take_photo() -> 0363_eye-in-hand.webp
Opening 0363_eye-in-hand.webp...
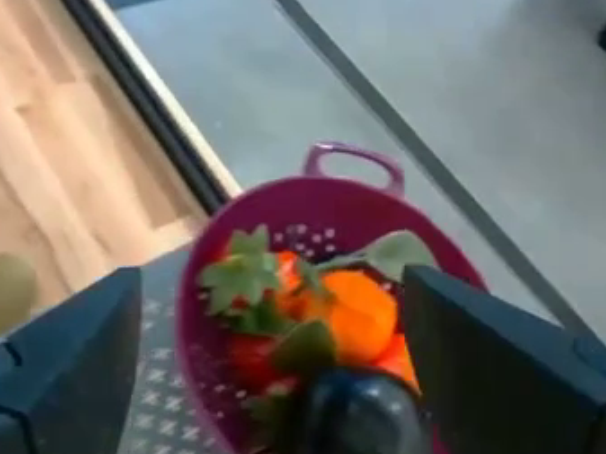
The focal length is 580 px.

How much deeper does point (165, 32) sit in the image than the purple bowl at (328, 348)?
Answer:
1.51 meters
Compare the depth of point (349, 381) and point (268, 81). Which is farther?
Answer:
point (268, 81)
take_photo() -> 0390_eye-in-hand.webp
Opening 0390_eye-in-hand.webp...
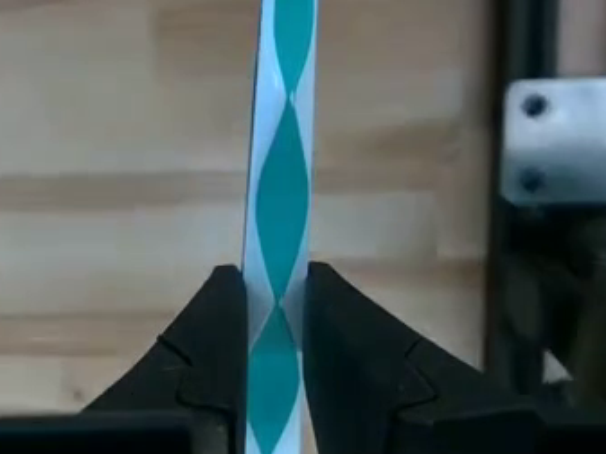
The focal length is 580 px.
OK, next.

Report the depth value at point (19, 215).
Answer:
0.29 meters
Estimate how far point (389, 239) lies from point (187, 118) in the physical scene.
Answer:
0.11 meters
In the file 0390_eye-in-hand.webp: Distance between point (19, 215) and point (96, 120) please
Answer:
0.07 meters
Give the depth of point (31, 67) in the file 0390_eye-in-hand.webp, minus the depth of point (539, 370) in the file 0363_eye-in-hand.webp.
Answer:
0.19 meters
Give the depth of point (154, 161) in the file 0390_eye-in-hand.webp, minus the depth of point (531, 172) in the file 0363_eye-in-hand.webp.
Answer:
-1.70 meters
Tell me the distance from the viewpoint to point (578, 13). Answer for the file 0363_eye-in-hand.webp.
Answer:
2.57 meters
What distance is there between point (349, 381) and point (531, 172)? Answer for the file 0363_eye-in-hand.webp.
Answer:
1.89 meters
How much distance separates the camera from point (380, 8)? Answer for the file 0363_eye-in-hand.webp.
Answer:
2.18 meters
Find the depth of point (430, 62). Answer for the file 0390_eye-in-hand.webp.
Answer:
0.26 meters
